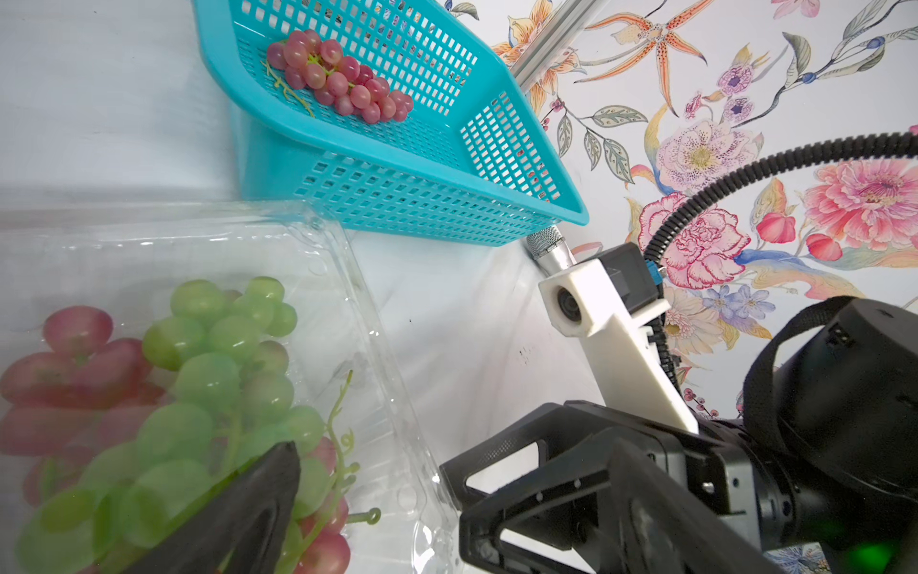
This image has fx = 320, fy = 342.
Q: I'm aiming for the silver microphone: left or right from here?
A: right
Q: In which direction and by how much should the end effector translate sideways to align with the teal basket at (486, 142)? Give it in centimetres.
A: right by 4.2 centimeters
Q: To aim at the teal basket, must I shift up or down in what my camera sees?
A: up
Q: Find the depth of the silver microphone. Give it in centimetres.
A: 43.2 centimeters
Q: How far ahead, along the approach direction, is the teal basket from the gripper fingers? Give it in centimetres.
A: 40.2 centimeters
